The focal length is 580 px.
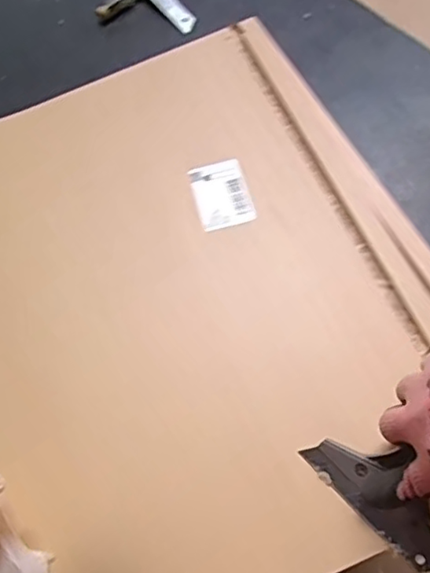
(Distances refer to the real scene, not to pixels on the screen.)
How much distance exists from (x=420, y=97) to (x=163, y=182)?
256mm

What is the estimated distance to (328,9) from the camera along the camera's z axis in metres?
0.598

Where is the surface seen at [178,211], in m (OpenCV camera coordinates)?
(-0.028, -0.059, 0.460)

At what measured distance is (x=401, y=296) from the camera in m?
0.416

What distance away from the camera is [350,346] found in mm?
414

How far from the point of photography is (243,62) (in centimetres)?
52.8

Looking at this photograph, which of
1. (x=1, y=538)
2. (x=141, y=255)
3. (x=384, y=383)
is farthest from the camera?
(x=141, y=255)

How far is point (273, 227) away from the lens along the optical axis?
0.447 meters

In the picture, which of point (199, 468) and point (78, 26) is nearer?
point (199, 468)

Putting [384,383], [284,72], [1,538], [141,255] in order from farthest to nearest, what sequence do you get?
[284,72]
[141,255]
[384,383]
[1,538]

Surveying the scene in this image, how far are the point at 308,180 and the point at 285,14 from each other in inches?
9.20

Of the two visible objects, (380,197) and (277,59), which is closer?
(380,197)

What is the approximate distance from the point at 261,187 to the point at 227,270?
0.074 meters

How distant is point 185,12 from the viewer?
60.9 centimetres

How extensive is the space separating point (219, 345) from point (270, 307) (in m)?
0.048

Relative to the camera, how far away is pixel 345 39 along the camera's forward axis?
0.581 meters

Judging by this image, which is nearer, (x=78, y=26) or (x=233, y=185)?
(x=233, y=185)

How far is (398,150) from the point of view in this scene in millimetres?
521

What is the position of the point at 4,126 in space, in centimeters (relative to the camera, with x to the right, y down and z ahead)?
(-18.8, -14.3, 52.8)

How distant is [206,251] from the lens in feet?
1.477

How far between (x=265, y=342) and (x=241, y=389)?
4.0 cm

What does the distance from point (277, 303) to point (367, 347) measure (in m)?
0.073

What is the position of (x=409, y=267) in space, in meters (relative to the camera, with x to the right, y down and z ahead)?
(0.146, -0.014, 0.434)
